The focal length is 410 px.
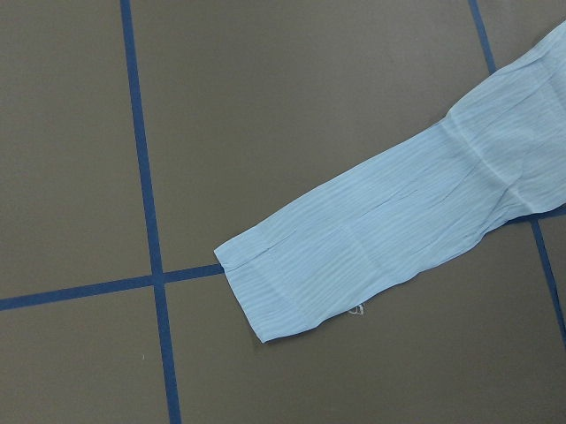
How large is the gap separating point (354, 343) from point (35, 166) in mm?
348

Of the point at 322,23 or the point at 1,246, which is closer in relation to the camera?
the point at 1,246

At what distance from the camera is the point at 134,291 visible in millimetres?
380

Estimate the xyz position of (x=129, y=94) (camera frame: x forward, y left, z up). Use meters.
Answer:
(0.415, 0.155, 0.121)

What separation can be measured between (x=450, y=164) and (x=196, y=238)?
281 mm

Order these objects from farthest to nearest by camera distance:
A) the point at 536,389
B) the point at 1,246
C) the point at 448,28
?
the point at 448,28, the point at 536,389, the point at 1,246

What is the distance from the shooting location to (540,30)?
1.636 ft

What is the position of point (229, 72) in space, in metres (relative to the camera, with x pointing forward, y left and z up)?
(0.433, 0.057, 0.149)

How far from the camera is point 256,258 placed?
0.399 m

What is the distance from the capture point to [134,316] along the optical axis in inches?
14.80

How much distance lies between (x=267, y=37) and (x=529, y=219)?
348 mm

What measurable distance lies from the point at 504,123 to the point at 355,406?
347 millimetres

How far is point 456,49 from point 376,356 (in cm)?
35.6

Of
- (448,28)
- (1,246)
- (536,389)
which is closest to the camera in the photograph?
(1,246)

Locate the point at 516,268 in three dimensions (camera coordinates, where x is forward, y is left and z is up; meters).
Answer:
(0.434, -0.246, -0.057)

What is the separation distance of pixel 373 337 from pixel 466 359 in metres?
0.098

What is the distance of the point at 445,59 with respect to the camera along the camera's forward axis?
47.2 centimetres

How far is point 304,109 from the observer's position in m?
0.437

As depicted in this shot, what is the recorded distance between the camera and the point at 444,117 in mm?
452

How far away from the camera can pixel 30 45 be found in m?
0.411

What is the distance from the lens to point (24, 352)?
358mm

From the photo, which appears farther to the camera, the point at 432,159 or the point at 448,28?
the point at 448,28

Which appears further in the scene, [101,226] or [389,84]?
[389,84]
